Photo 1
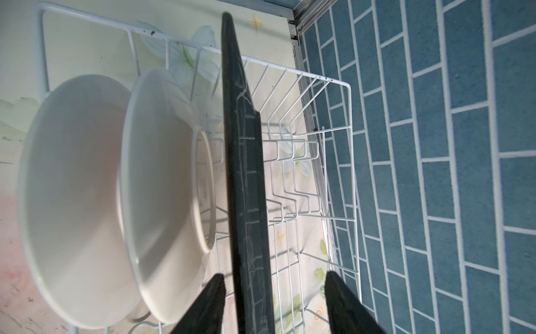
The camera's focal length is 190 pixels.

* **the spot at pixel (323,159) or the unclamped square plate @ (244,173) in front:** unclamped square plate @ (244,173)
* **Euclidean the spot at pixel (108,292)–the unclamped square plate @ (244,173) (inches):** 4
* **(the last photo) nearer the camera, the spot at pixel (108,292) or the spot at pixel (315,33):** spot at pixel (108,292)
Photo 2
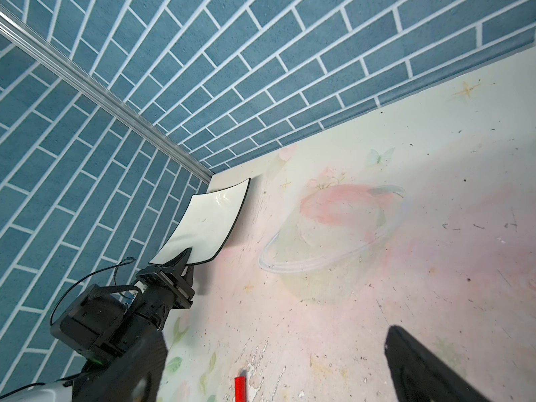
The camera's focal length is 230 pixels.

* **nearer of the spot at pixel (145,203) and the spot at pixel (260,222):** spot at pixel (260,222)
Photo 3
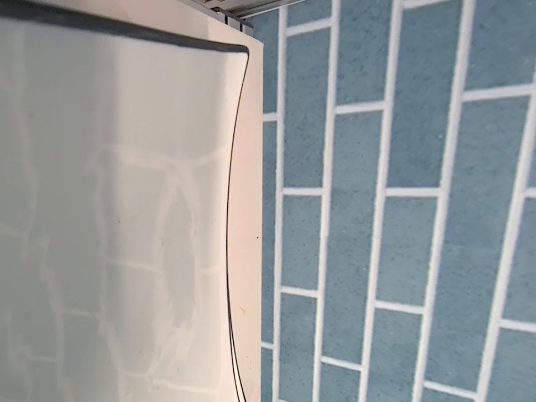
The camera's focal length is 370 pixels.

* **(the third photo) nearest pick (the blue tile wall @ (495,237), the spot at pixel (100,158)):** spot at pixel (100,158)
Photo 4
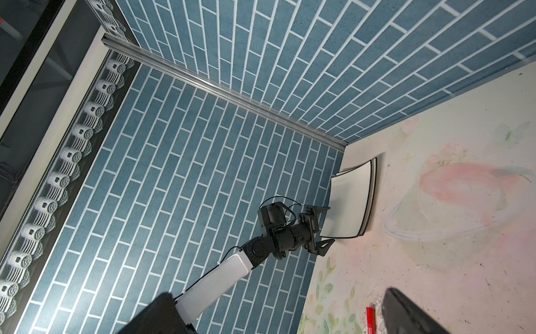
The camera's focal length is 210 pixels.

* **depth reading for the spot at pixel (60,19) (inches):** 74
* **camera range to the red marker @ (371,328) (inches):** 17
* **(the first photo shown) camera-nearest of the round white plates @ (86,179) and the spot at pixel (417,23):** round white plates @ (86,179)
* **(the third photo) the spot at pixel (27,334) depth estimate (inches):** 4
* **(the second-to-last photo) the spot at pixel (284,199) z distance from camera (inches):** 15
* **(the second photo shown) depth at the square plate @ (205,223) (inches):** 21
